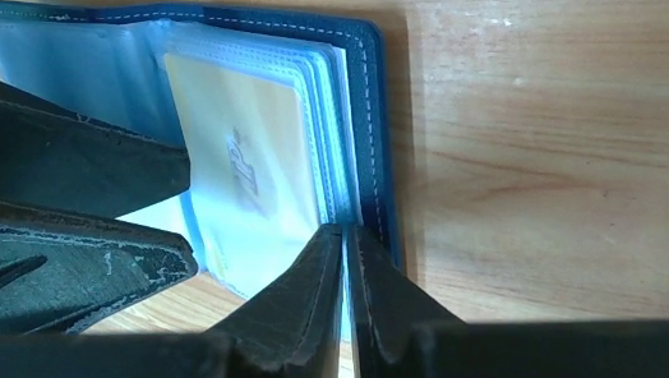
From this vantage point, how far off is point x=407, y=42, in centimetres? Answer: 12.1 centimetres
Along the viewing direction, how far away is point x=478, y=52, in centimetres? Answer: 11.2 centimetres
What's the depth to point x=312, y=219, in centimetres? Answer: 14.8 centimetres
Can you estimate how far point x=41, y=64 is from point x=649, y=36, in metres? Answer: 0.193 metres
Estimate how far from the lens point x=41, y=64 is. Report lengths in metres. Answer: 0.198 metres
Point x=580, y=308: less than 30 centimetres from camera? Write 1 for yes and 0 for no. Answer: 1
